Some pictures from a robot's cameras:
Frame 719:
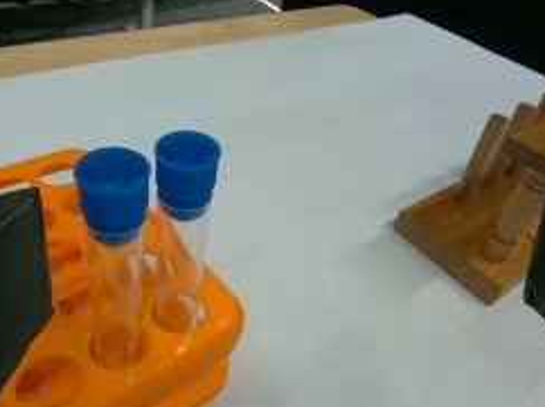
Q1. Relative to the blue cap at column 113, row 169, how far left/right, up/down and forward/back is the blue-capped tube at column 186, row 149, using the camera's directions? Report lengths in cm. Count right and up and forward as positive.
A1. 1.5, 0.6, 1.3

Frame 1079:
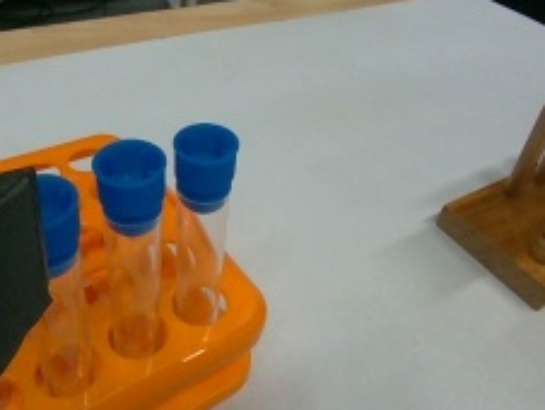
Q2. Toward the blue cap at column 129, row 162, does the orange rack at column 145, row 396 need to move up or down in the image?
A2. up

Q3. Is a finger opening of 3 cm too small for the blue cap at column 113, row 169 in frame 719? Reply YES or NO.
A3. NO

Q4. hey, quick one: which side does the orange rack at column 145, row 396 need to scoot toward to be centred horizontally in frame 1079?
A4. right

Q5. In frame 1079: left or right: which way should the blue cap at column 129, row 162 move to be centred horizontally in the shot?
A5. right

